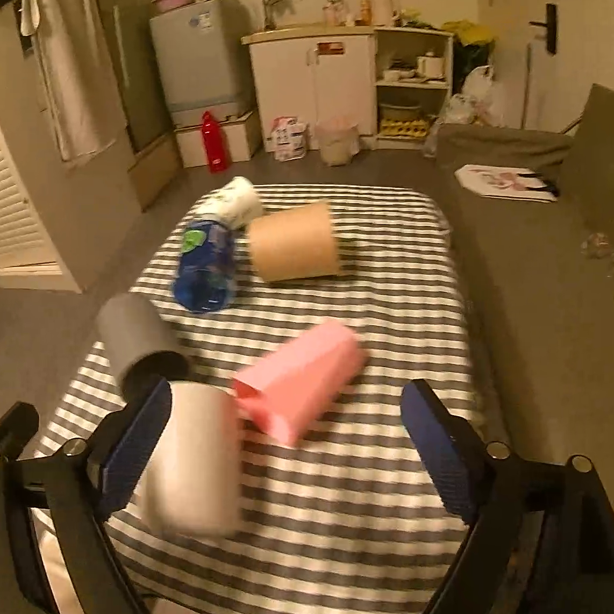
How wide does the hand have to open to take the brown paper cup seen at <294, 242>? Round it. 9cm
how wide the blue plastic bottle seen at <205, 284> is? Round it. 6cm
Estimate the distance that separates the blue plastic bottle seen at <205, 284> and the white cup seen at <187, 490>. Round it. 21cm
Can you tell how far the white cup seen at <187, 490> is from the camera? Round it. 16cm
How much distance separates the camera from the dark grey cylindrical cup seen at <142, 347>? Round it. 25cm
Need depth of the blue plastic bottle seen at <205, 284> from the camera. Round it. 33cm
